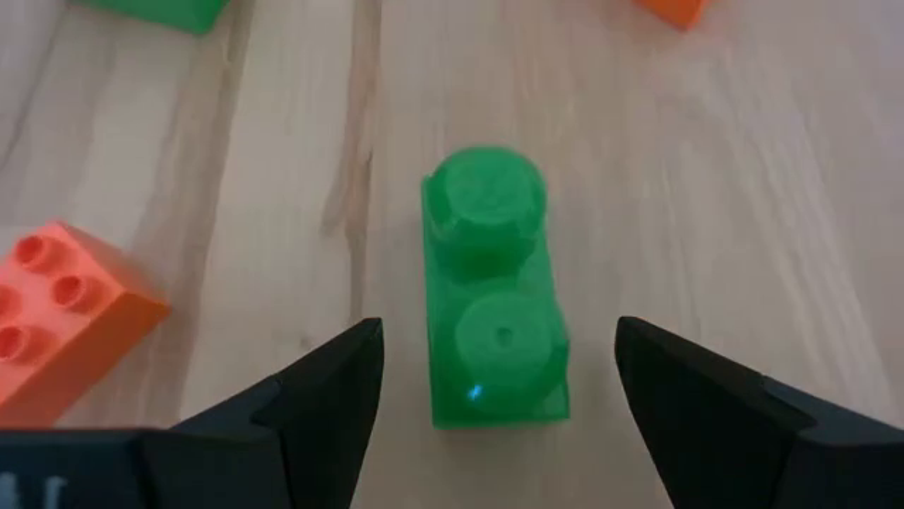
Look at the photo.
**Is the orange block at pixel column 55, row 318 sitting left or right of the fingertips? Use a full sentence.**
Horizontally, the orange block at pixel column 55, row 318 is offset from the gripper to the left.

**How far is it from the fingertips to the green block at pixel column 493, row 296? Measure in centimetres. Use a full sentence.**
Distance from the claw tips to the green block at pixel column 493, row 296 is estimated at 2.2 centimetres.

